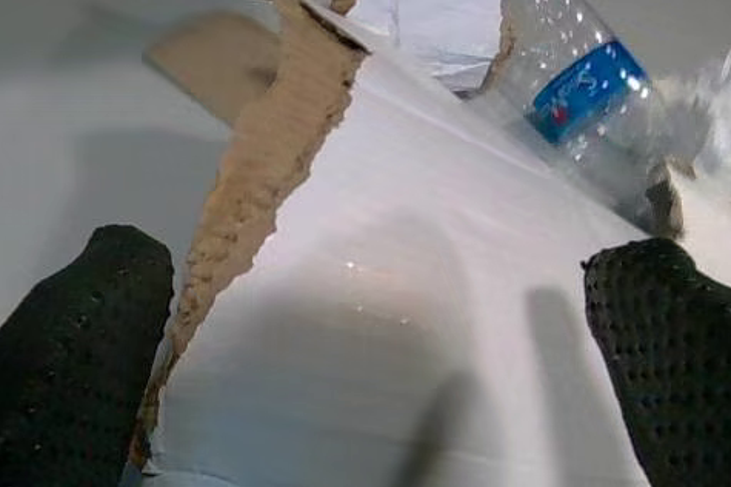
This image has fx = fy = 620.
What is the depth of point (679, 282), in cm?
8.2
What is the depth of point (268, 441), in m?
0.097
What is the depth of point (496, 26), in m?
0.275
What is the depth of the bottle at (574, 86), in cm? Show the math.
Real span ≈ 5.4 cm
Opposite edges: (539, 131), (613, 37)
Span in pixels = √((613 − 539)² + (131 − 37)²) = 120 px
Distance = focal length × real span / span in pixels = 620 × 5.4 / 120 = 27.9 cm
